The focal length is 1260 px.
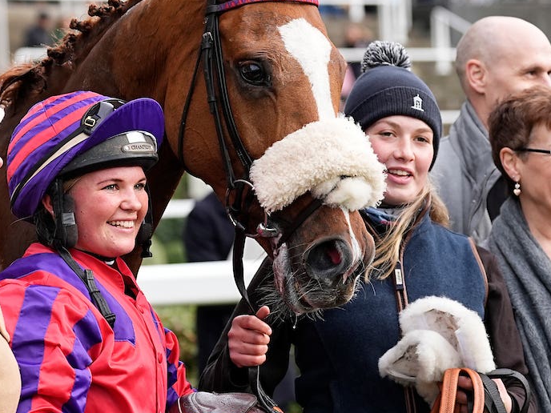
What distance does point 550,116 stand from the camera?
11.8 ft

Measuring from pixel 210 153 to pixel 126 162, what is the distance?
1.63 ft

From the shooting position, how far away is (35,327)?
2.46 m

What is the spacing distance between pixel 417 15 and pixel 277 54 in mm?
19502

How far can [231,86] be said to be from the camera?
307 cm

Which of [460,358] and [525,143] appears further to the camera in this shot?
[525,143]

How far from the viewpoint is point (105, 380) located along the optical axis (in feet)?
8.26

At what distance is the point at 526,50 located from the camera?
4.27 meters

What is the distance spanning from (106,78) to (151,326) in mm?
905

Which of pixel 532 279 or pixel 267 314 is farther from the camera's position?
pixel 532 279

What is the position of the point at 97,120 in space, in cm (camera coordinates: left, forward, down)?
(38, 265, -18)

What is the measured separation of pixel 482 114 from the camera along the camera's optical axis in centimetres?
434

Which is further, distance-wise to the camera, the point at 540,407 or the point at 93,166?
the point at 540,407

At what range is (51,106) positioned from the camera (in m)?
2.77

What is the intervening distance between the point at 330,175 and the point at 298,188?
0.26 feet

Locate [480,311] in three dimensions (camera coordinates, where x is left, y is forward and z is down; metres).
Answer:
(-0.52, 3.23, 0.27)

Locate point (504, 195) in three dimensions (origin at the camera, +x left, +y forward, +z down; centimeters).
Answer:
(-74, 409, -4)

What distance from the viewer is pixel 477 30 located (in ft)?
14.6

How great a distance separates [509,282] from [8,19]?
48.1 feet

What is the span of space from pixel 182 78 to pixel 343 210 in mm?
640

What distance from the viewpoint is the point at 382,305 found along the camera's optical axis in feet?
10.4
